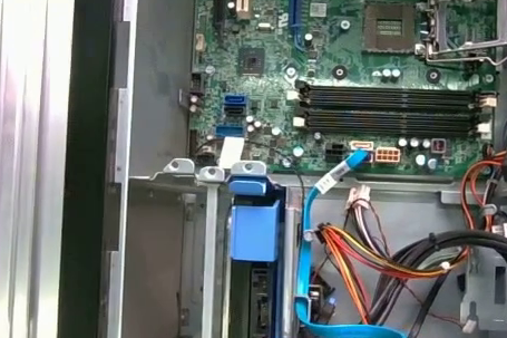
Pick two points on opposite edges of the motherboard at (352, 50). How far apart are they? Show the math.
Actual size ≈ 24.3 cm
Endpoints: (194, 43), (502, 57)
Size in pixels = √((502 − 194)² + (57 − 43)²) = 308 px
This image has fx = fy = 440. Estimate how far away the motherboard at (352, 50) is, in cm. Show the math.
Depth = focal length × actual size ÷ size in pixels = 440 × 24.3 ÷ 308 = 34.7 cm
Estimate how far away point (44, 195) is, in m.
0.380
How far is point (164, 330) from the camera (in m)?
0.315
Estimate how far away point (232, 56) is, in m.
0.360
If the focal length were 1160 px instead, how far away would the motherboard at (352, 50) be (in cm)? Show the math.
Depth = focal length × actual size ÷ size in pixels = 1160 × 24.3 ÷ 308 = 91.5 cm
